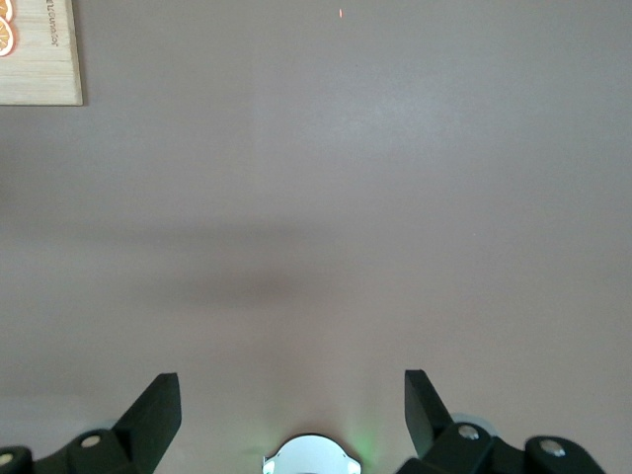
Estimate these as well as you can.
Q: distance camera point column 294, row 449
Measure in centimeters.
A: ~71.0 cm
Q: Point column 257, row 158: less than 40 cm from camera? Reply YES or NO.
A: NO
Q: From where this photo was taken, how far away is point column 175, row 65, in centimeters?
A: ~60.8 cm
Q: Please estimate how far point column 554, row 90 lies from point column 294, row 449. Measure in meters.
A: ~0.763 m
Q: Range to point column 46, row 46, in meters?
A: ~0.595 m
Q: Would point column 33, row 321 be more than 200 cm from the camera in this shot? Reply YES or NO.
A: NO
